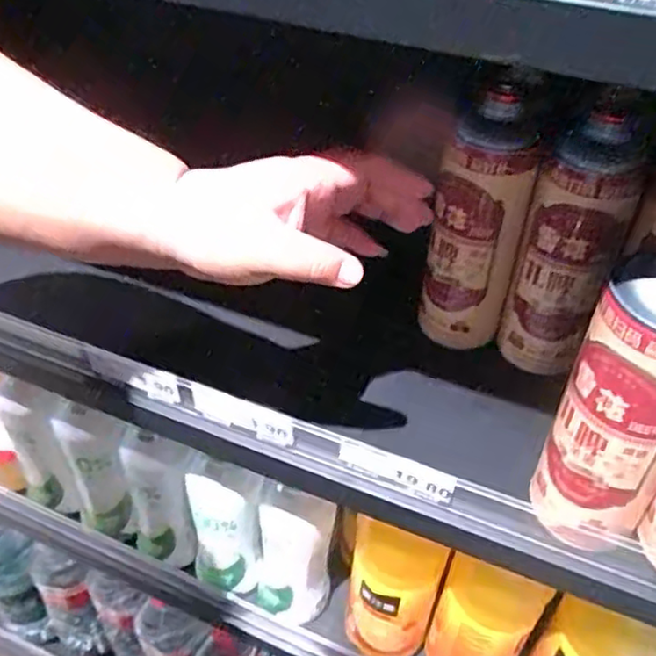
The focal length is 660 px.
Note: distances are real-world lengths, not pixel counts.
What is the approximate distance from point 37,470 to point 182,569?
0.727ft

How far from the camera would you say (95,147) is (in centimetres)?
40.9

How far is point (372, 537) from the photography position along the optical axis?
63.3 centimetres

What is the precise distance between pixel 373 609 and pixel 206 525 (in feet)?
0.648

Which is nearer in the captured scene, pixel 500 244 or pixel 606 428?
pixel 606 428

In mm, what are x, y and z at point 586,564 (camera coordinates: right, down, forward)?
(187, 170, 482)

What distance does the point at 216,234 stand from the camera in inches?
14.99

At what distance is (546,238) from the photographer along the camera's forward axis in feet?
1.728

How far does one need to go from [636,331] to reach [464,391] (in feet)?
0.818

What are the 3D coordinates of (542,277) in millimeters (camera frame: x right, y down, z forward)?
(182, -43, 551)

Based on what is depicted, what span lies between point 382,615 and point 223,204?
50.1 centimetres

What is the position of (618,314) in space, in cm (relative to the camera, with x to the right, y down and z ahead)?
(16.4, -0.8, 36.7)

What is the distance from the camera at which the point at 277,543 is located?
72.4 centimetres

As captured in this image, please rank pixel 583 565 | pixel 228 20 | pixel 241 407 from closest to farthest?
pixel 228 20 → pixel 583 565 → pixel 241 407

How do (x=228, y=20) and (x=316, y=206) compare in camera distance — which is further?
(x=316, y=206)

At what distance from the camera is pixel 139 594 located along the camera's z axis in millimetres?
1016

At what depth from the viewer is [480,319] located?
607 millimetres

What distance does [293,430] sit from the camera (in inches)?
21.17

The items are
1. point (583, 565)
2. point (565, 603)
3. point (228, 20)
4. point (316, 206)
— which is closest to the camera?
point (228, 20)

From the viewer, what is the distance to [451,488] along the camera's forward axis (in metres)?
0.500

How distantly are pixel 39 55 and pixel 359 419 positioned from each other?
14.41 inches

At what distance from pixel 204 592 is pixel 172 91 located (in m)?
0.650

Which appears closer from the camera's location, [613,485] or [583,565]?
[613,485]
